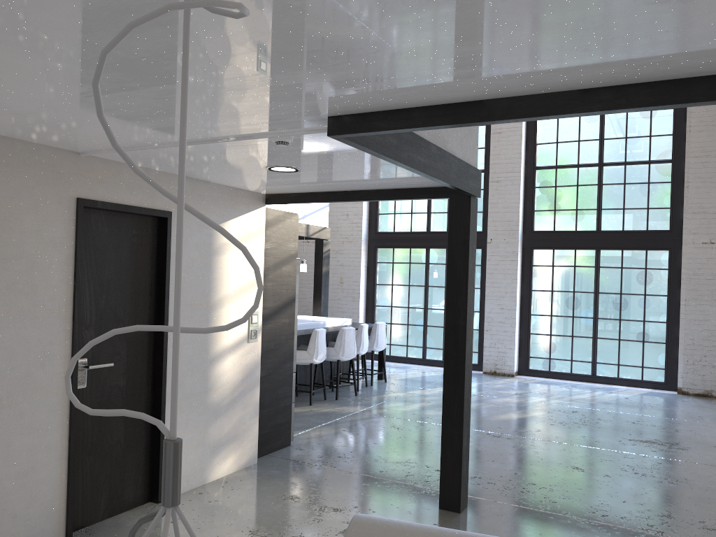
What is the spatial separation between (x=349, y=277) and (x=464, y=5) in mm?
10604

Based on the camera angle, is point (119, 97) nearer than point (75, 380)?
Yes

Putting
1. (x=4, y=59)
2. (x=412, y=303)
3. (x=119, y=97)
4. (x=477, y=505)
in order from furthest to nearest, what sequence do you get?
(x=412, y=303) → (x=477, y=505) → (x=119, y=97) → (x=4, y=59)

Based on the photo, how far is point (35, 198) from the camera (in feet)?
11.2

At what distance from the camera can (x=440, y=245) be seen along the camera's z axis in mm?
11509

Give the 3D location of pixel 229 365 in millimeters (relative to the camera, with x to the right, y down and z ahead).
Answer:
(-1016, 691, 4911)

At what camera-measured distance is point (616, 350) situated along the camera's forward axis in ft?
33.2

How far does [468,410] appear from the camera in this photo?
4359 mm

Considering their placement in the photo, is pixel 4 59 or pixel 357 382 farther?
pixel 357 382

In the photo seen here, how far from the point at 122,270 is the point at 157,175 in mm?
690

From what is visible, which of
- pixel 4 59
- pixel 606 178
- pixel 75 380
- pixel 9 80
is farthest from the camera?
pixel 606 178

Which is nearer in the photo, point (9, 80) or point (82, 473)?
point (9, 80)

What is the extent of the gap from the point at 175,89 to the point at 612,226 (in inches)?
363

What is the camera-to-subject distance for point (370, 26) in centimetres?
168

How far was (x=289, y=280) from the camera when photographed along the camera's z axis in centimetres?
574

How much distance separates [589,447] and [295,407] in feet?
11.0

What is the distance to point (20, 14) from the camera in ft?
5.50

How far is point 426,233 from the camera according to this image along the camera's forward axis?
1164 cm

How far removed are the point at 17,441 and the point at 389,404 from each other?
16.8 ft

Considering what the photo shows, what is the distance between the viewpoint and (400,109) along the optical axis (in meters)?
2.48

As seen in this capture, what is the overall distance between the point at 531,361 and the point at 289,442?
20.1 feet

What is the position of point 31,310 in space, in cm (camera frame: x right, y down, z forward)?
(-180, 18, 342)

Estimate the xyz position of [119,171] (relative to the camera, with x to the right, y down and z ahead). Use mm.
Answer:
(-1507, -672, 3912)
